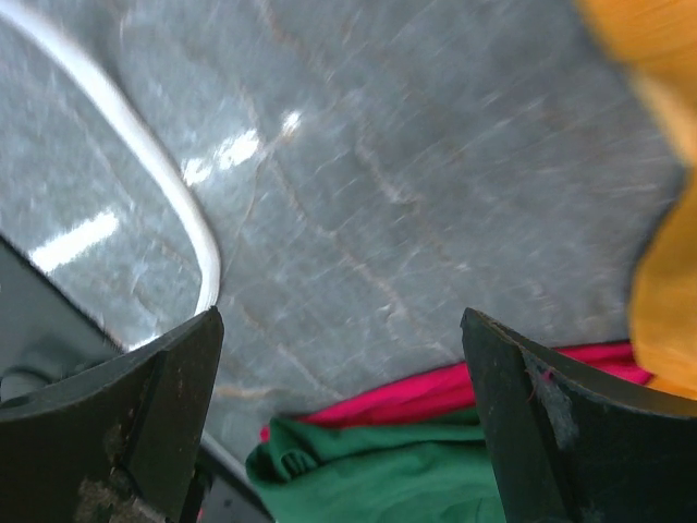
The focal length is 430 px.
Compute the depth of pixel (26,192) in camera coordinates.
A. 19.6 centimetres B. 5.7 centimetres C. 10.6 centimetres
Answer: A
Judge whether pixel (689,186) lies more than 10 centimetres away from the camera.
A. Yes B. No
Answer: A
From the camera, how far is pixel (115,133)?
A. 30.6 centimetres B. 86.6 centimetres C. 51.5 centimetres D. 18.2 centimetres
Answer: D
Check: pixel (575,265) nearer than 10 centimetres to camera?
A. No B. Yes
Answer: A
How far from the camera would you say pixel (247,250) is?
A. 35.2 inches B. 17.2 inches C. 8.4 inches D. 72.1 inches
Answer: C
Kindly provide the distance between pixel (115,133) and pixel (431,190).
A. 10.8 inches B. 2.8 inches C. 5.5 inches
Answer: C
